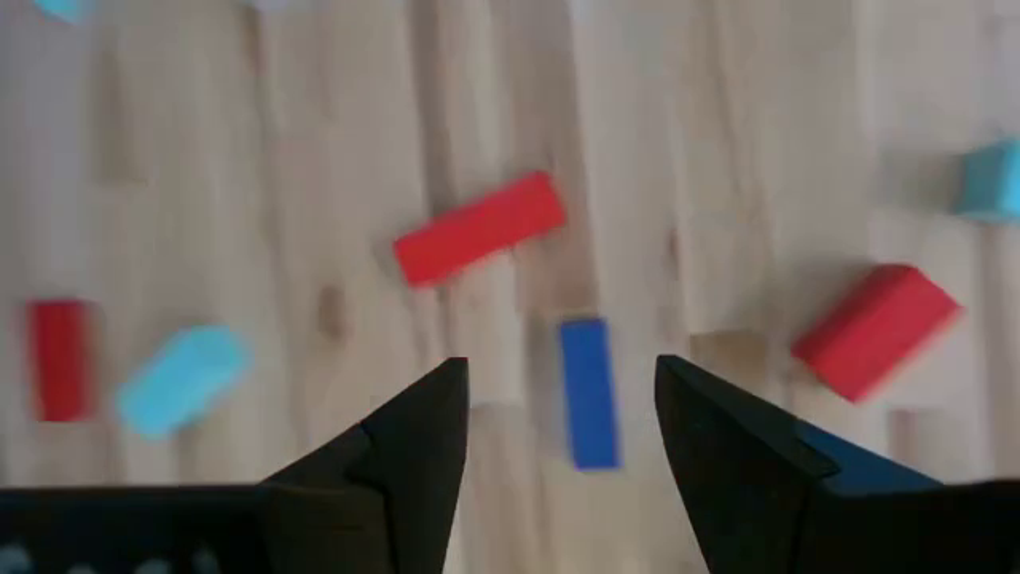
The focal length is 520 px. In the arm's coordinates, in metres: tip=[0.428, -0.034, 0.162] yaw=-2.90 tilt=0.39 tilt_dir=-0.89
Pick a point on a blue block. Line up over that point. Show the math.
Blue block: pixel (582, 334)
Where the gripper would land: (594, 323)
Offset right in the image ≈ -0.006 m
Offset up in the image ≈ -0.006 m
Image right, in the arm's axes = (cos(yaw), sin(yaw)) = (cos(-2.90), sin(-2.90)) = (-0.971, -0.239)
Image up, in the arm's axes = (-sin(yaw), cos(yaw)) = (0.239, -0.971)
Move = offset right × image right + offset up × image up = -0.006 × (-0.971, -0.239) + (-0.006) × (0.239, -0.971) = (0.004, 0.007) m
Target = tip + move = (0.428, -0.034) + (0.004, 0.007) = (0.432, -0.027) m
Length of the move = √(0.004² + 0.007²) = 0.008 m
Lined up before moving (within 0.02 m)? 0.008 < 0.02, so yes
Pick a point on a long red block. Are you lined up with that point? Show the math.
Long red block: pixel (58, 318)
Where the gripper would land: (594, 323)
Offset right in the image ≈ -0.337 m
Offset up in the image ≈ -0.004 m
Image right, in the arm's axes = (cos(yaw), sin(yaw)) = (cos(-2.90), sin(-2.90)) = (-0.971, -0.239)
Image up, in the arm's axes = (-sin(yaw), cos(yaw)) = (0.239, -0.971)
Move = offset right × image right + offset up × image up = -0.337 × (-0.971, -0.239) + (-0.004) × (0.239, -0.971) = (0.326, 0.084) m
Target = tip + move = (0.428, -0.034) + (0.326, 0.084) = (0.754, 0.050) m
Length of the move = √(0.326² + 0.084²) = 0.337 m
Lined up (within 0.02 m)? 0.337 ≥ 0.02, so no
